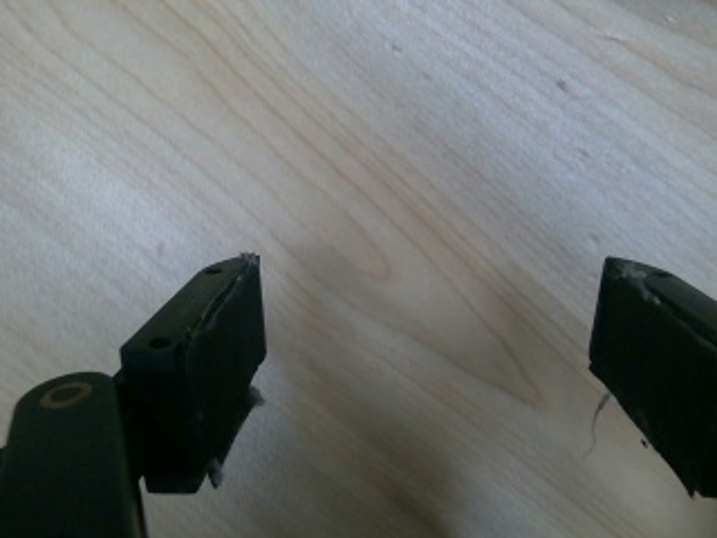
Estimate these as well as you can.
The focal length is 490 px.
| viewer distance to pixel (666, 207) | 11.4 centimetres |
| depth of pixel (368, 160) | 11.5 centimetres |
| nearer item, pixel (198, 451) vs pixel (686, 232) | pixel (198, 451) |
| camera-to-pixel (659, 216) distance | 11.4 centimetres |
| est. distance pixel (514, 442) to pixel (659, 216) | 6.6 centimetres |
